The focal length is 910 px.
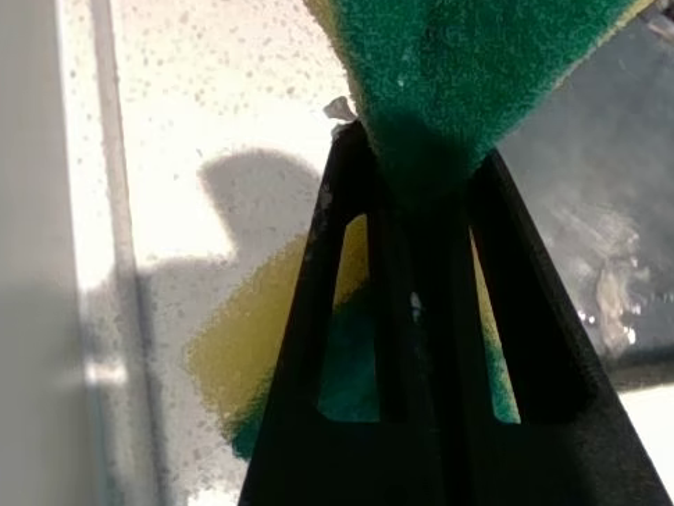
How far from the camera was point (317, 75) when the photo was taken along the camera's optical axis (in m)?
0.424

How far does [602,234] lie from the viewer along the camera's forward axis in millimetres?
621

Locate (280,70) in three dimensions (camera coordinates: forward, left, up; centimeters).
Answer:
(42.3, 2.7, 8.7)

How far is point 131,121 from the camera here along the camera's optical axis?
413mm

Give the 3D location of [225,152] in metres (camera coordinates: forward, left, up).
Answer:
(0.412, 0.051, 0.047)

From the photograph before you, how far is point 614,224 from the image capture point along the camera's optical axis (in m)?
0.623

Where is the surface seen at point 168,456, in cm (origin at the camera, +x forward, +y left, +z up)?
(38.2, 7.0, -8.4)

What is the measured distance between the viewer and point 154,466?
376mm

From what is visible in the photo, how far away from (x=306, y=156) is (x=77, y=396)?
150 mm

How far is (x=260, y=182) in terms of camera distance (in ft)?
1.346

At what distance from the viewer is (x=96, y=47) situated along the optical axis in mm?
394

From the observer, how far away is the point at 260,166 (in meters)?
0.412

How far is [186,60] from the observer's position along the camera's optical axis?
42.1 cm
